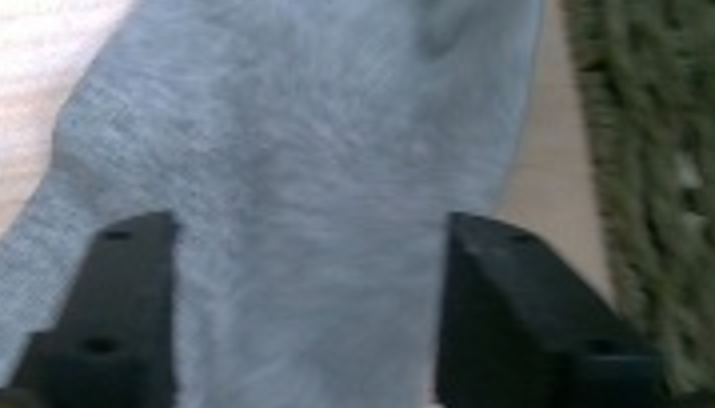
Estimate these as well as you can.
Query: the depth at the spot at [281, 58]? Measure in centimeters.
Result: 16
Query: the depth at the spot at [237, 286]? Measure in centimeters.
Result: 15
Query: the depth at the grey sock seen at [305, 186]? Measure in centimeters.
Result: 16
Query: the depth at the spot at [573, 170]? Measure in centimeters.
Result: 17
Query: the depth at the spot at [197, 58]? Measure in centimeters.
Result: 15
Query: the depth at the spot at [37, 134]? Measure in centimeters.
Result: 15
